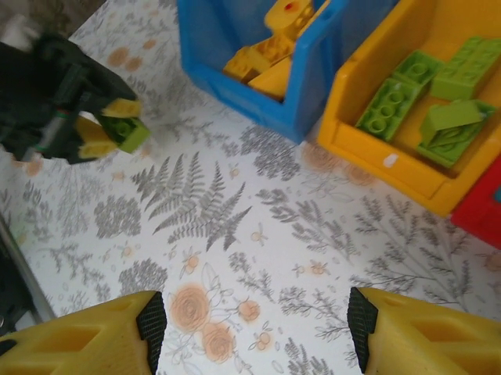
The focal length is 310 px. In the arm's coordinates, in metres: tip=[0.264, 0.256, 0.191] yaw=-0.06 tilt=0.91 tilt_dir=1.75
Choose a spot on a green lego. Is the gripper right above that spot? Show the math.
Green lego: at (395, 97)
Where the gripper would land: (319, 318)
Gap right in the image ≈ 0.090 m
Gap up in the image ≈ 0.183 m
Image right, in the arm's axes = (cos(yaw), sin(yaw)) = (cos(-0.06), sin(-0.06)) = (0.998, -0.060)
Image up, in the arm's axes = (-sin(yaw), cos(yaw)) = (0.060, 0.998)
Move = gap right · image right + gap up · image up = 0.090 · (0.998, -0.060) + 0.183 · (0.060, 0.998) = (0.101, 0.177) m
New position = tip + move = (0.264, 0.256) + (0.101, 0.177) = (0.365, 0.433) m
Distance to move = √(0.101² + 0.177²) = 0.204 m
Lined up (within 0.02 m)? 0.204 ≥ 0.02, so no
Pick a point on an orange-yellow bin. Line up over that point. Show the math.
Orange-yellow bin: at (432, 26)
Where the gripper would land: (319, 318)
Gap right in the image ≈ 0.139 m
Gap up in the image ≈ 0.257 m
Image right, in the arm's axes = (cos(yaw), sin(yaw)) = (cos(-0.06), sin(-0.06)) = (0.998, -0.060)
Image up, in the arm's axes = (-sin(yaw), cos(yaw)) = (0.060, 0.998)
Move = gap right · image right + gap up · image up = 0.139 · (0.998, -0.060) + 0.257 · (0.060, 0.998) = (0.154, 0.248) m
New position = tip + move = (0.264, 0.256) + (0.154, 0.248) = (0.418, 0.504) m
Distance to move = √(0.154² + 0.248²) = 0.292 m
Already lined up (within 0.02 m)? 0.292 ≥ 0.02, so no
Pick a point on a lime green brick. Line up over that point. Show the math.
Lime green brick: at (419, 66)
Where the gripper would land: (319, 318)
Gap right in the image ≈ 0.117 m
Gap up in the image ≈ 0.208 m
Image right, in the arm's axes = (cos(yaw), sin(yaw)) = (cos(-0.06), sin(-0.06)) = (0.998, -0.060)
Image up, in the arm's axes = (-sin(yaw), cos(yaw)) = (0.060, 0.998)
Move = gap right · image right + gap up · image up = 0.117 · (0.998, -0.060) + 0.208 · (0.060, 0.998) = (0.129, 0.201) m
New position = tip + move = (0.264, 0.256) + (0.129, 0.201) = (0.393, 0.457) m
Distance to move = √(0.129² + 0.201²) = 0.239 m
Already lined up (within 0.02 m)? 0.239 ≥ 0.02, so no
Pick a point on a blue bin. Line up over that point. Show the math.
Blue bin: at (216, 27)
Where the gripper would land: (319, 318)
Gap right in the image ≈ -0.069 m
Gap up in the image ≈ 0.278 m
Image right, in the arm's axes = (cos(yaw), sin(yaw)) = (cos(-0.06), sin(-0.06)) = (0.998, -0.060)
Image up, in the arm's axes = (-sin(yaw), cos(yaw)) = (0.060, 0.998)
Move = gap right · image right + gap up · image up = -0.069 · (0.998, -0.060) + 0.278 · (0.060, 0.998) = (-0.052, 0.282) m
New position = tip + move = (0.264, 0.256) + (-0.052, 0.282) = (0.212, 0.538) m
Distance to move = √((-0.052)² + 0.282²) = 0.287 m
Already lined up (within 0.02 m)? 0.287 ≥ 0.02, so no
